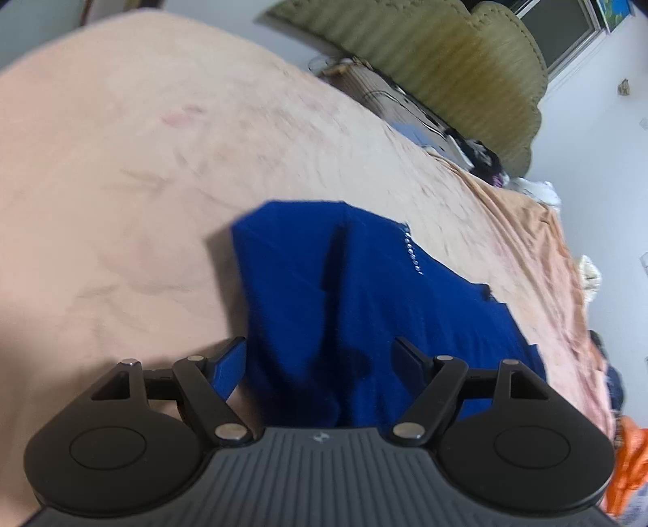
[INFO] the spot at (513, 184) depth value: 0.813 m
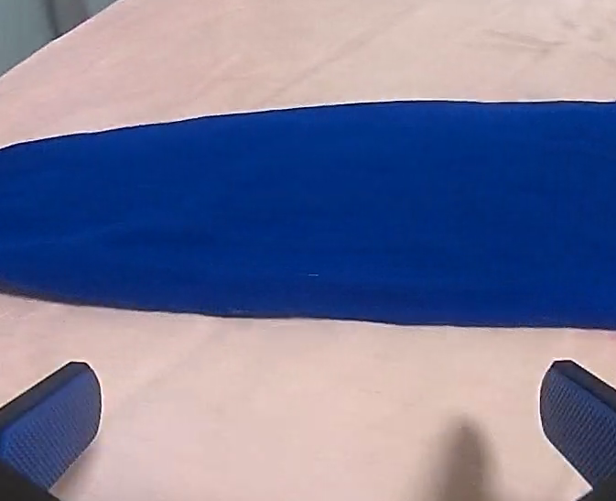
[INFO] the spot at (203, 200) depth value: 0.245 m
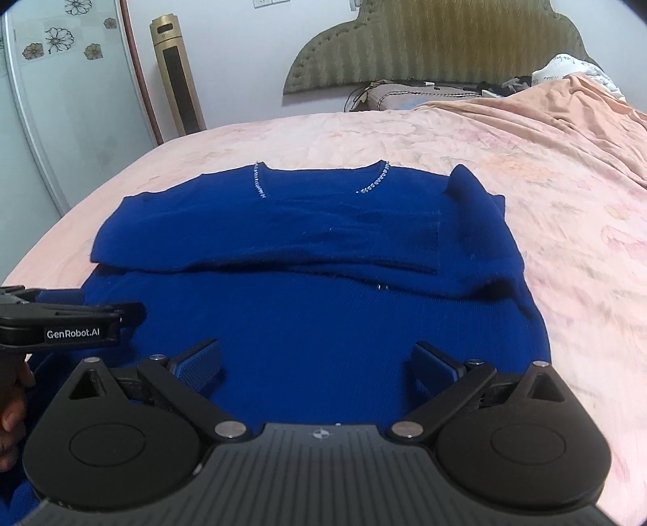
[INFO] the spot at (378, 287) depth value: 0.200 m
